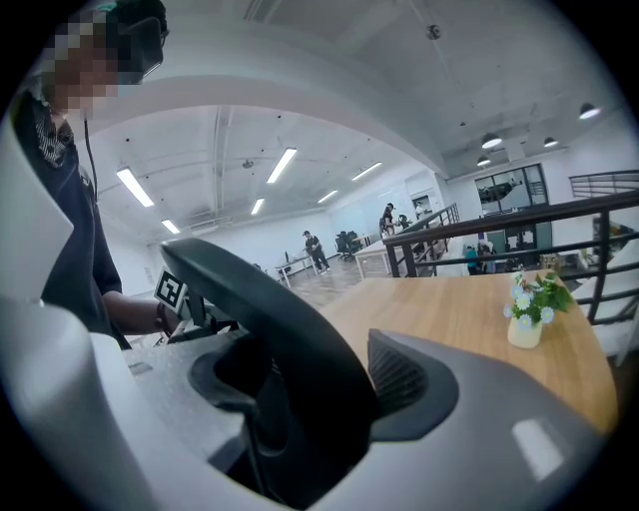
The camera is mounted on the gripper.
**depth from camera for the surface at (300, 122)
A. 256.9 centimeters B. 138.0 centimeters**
A.

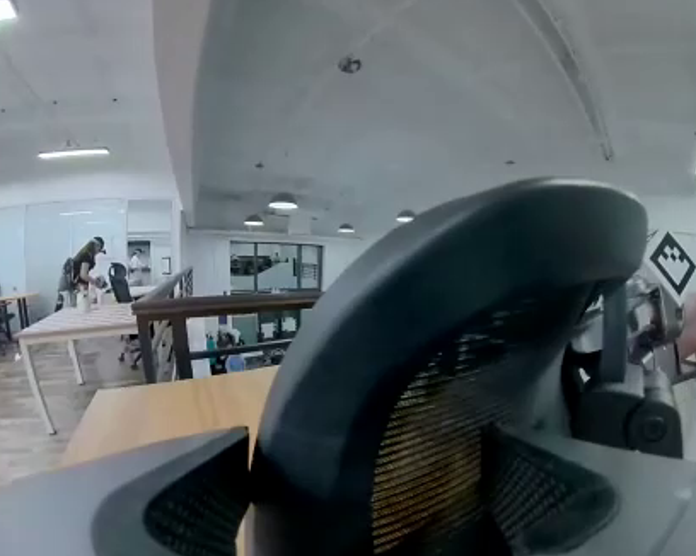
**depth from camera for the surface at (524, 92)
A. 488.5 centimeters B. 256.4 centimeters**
B.

